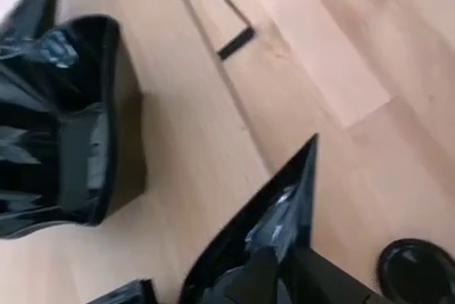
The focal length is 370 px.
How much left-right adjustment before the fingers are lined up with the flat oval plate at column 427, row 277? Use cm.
Right by 10.2 centimeters
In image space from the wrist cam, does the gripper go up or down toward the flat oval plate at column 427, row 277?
Down
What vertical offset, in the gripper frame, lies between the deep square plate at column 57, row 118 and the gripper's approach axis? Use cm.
Up by 3.0 centimeters
